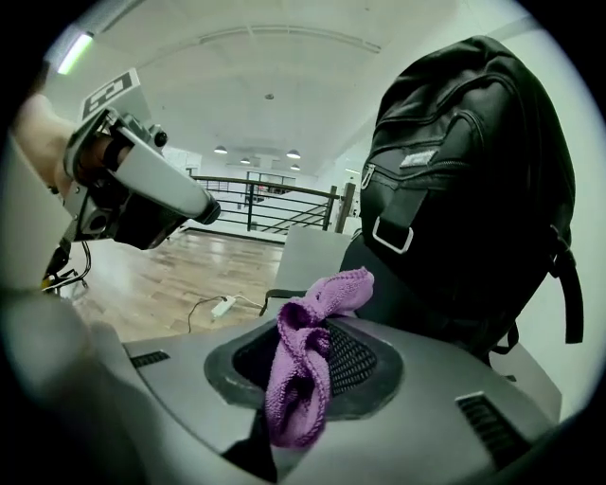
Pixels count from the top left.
From where the picture was taken, pixel <312, 328> is about 3.5 in away.
From the lens, the cloth at <326, 297> is about 3.9 in away.
The vector from pixel <214, 244> to the cloth at <326, 297> has a length of 95.1 in.
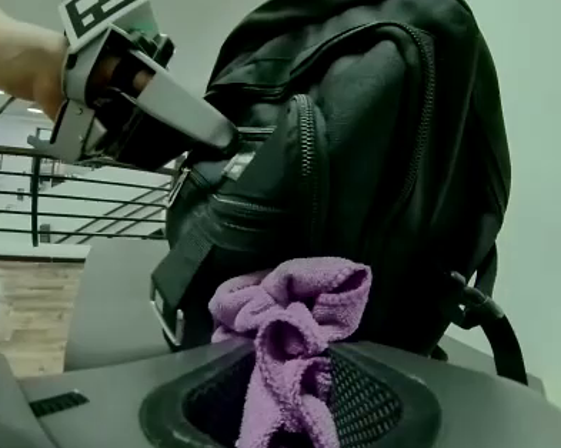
From where the picture was taken, pixel <446, 337> is about 18.5 in away.
From the lens, pixel <143, 274> is about 20.7 in away.
The vector from pixel <460, 340> to pixel <446, 337> has a length of 1.8 in.
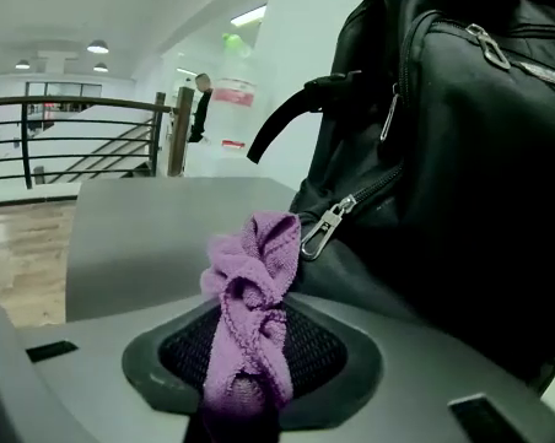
From where the picture was taken, pixel <187, 260> is about 11.1 in away.
From the lens, pixel <138, 223> is about 12.2 in away.
The vector from pixel <334, 84> to pixel <311, 77> has a length of 29.5 in.
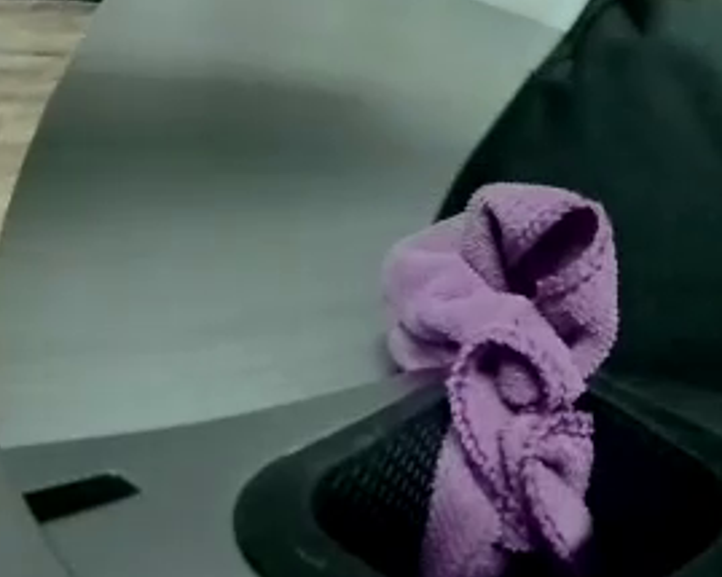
From where the picture was taken, the cloth at <511, 315> is about 3.9 in away.
From the lens, pixel <578, 527> is about 3.3 in away.
The vector from pixel <323, 178> to the cloth at <511, 315> has a length of 5.5 in.
